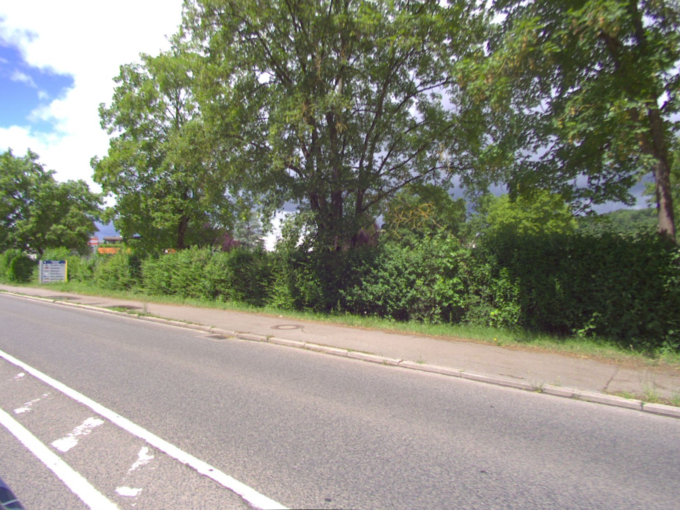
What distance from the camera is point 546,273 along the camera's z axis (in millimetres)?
8895

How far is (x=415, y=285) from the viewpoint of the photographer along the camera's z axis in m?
10.7

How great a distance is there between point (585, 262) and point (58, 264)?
2834cm

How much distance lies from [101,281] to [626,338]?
76.3 feet

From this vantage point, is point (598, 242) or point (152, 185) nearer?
point (598, 242)

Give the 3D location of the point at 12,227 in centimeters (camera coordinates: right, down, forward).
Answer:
(-2501, -203, 3077)

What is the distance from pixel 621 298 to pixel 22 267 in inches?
1476

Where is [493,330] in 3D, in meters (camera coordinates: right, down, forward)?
(3.03, 1.45, 8.66)

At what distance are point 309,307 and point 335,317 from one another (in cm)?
204

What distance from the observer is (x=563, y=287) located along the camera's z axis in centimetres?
864

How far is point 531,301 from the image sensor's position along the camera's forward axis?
916 cm

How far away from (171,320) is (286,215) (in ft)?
13.8

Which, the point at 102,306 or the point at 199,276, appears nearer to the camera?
the point at 102,306

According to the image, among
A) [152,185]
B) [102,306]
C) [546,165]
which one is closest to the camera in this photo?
[546,165]

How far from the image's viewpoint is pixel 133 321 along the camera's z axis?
11.3 metres

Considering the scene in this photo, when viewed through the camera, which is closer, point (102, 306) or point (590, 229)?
point (590, 229)

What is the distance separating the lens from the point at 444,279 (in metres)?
10.3

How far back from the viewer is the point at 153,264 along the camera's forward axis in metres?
18.7

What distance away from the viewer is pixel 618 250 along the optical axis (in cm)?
817

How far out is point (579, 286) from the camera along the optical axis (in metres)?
8.56

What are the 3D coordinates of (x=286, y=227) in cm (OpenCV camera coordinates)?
(-142, -70, 1106)

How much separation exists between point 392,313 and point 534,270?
365 centimetres

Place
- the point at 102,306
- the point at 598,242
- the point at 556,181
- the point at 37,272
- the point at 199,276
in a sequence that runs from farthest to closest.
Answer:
the point at 37,272 → the point at 199,276 → the point at 102,306 → the point at 556,181 → the point at 598,242
